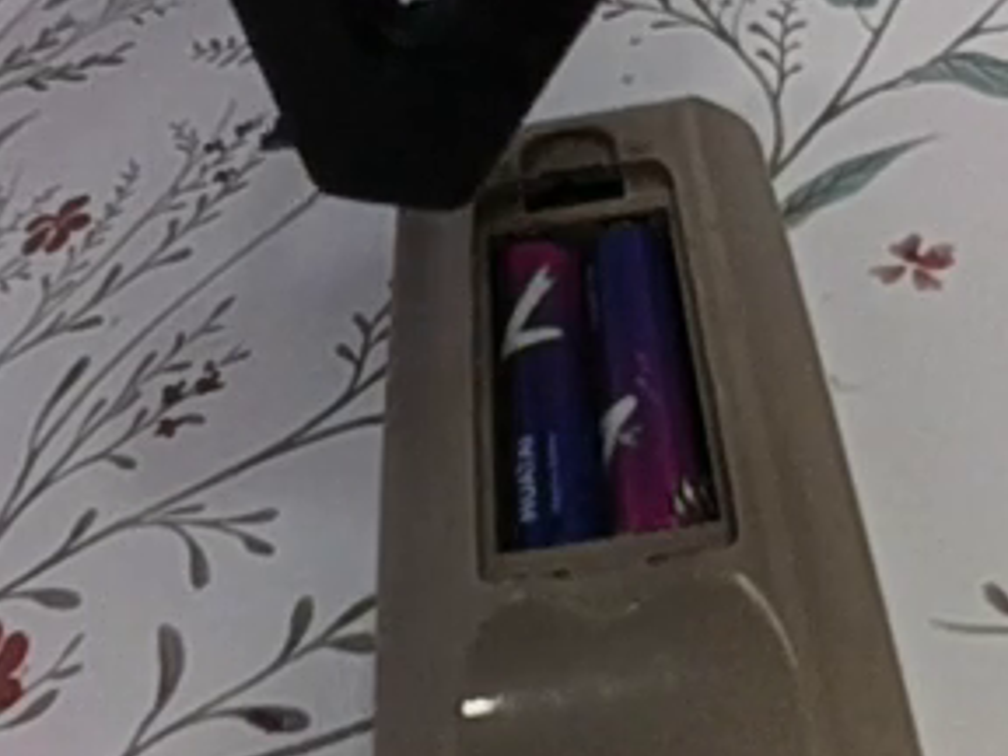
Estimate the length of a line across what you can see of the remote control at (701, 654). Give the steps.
True span ≈ 4.7 cm
Edges: (381, 668), (895, 646)
Span in the image = √((895 - 381)² + (668 - 646)²) = 514 px
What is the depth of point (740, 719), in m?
0.093
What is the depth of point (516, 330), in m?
0.129
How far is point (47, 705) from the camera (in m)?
0.125
